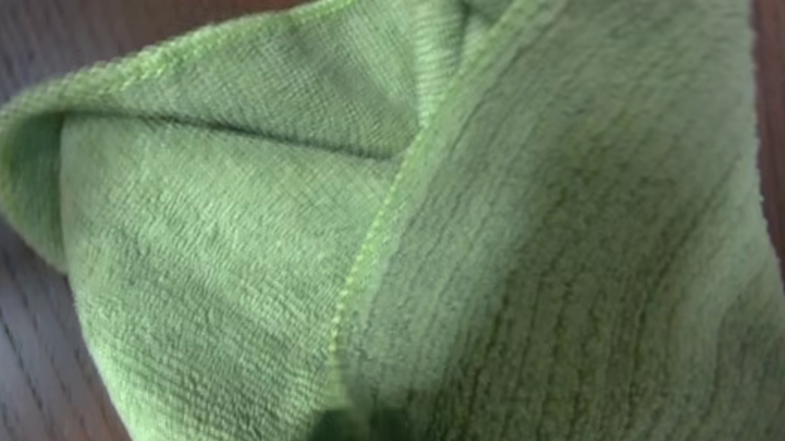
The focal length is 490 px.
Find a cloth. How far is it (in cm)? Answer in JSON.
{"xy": [539, 211], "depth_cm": 11.1}
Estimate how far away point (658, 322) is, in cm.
11.6
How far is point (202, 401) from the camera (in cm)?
10.6
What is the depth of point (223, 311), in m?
0.11
